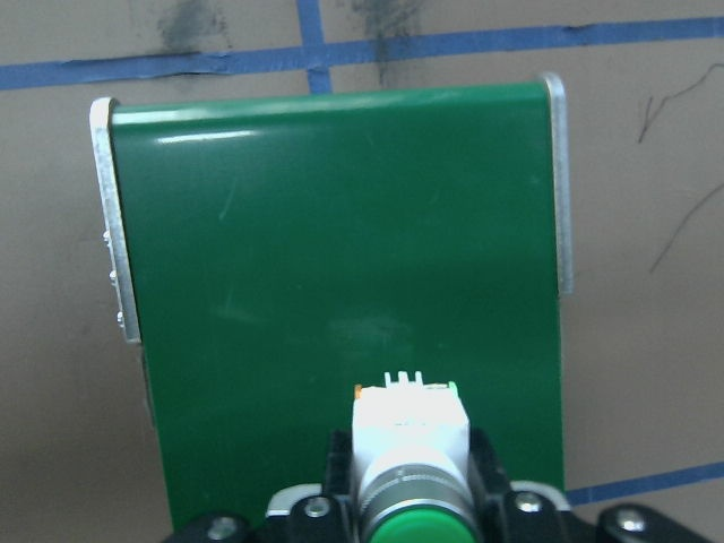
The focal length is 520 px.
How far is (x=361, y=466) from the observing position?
143mm

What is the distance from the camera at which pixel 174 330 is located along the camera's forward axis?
7.15 inches

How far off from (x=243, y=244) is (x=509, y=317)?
0.100 metres

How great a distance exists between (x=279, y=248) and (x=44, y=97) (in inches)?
5.48

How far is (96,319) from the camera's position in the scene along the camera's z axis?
244 millimetres

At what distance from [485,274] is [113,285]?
170mm

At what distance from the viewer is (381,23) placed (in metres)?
0.244

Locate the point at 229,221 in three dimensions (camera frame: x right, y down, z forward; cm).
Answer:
(-4.8, -1.6, 18.0)

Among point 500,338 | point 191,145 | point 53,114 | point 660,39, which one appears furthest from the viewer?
point 660,39

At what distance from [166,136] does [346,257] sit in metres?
0.073

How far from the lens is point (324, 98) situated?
182 millimetres

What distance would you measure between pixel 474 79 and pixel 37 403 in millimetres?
258

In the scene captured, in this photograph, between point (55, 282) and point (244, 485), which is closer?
point (244, 485)

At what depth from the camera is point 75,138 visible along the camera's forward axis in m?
0.233

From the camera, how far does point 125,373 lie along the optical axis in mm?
249

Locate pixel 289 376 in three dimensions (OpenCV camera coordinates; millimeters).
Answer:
(-29, 39, 189)

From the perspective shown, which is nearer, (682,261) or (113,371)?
(113,371)

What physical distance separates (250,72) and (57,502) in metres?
0.226

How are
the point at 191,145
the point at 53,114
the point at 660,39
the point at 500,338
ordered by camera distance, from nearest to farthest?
the point at 191,145 → the point at 500,338 → the point at 53,114 → the point at 660,39

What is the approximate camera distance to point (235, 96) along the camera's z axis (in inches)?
9.42

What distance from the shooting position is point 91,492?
254 millimetres

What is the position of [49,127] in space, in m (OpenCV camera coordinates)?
(-0.142, -0.063, 0.231)

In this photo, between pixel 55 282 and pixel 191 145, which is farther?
pixel 55 282
